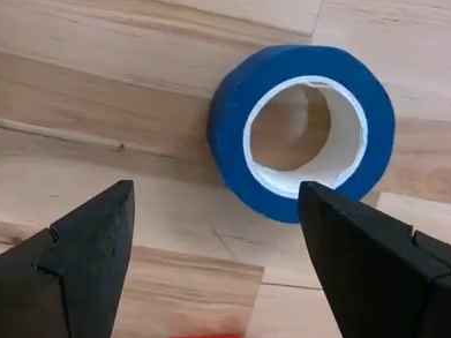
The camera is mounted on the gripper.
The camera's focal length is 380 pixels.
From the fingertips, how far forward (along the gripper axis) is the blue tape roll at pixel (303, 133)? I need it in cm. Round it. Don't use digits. five centimetres
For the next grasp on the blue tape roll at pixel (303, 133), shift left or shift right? right
